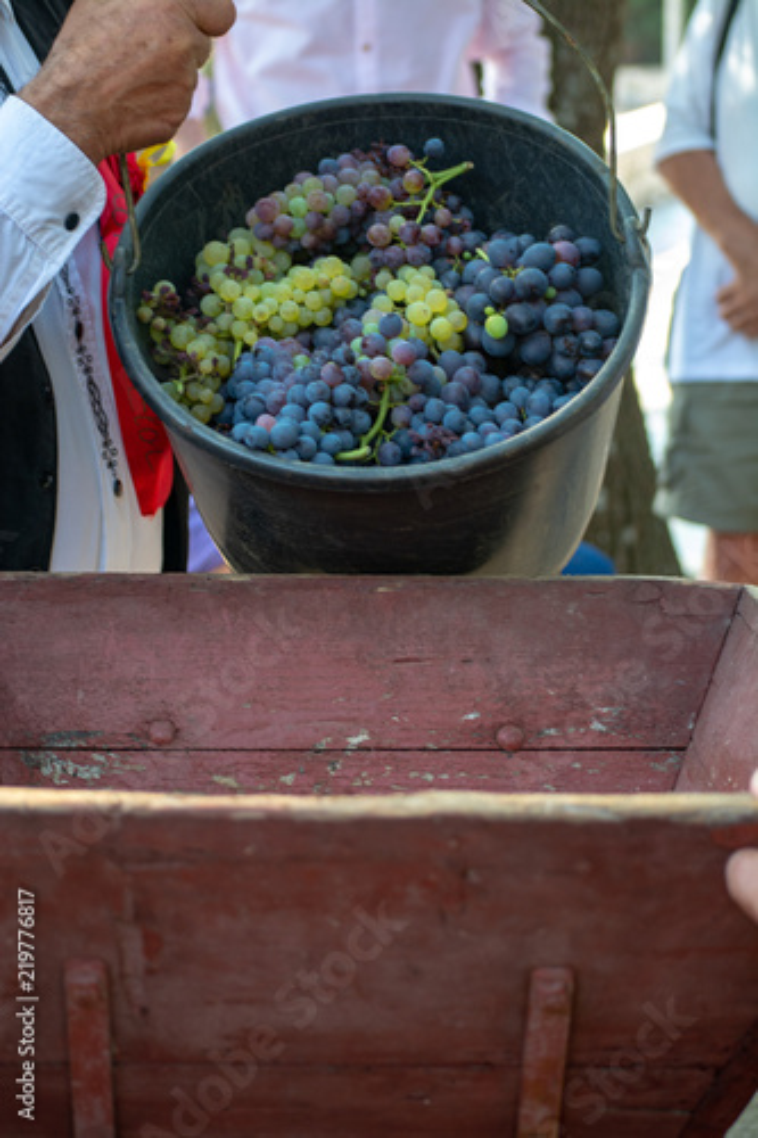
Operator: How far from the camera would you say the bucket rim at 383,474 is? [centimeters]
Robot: 107.6 cm.
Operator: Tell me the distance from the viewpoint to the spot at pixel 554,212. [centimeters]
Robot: 124.8 cm.
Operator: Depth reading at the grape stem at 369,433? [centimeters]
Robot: 115.2 cm.
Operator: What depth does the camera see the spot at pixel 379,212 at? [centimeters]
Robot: 124.2 cm.
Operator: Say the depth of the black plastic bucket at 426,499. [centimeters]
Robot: 110.0 cm.
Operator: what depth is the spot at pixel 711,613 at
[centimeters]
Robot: 116.9 cm.
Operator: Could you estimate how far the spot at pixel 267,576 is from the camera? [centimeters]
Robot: 116.6 cm.
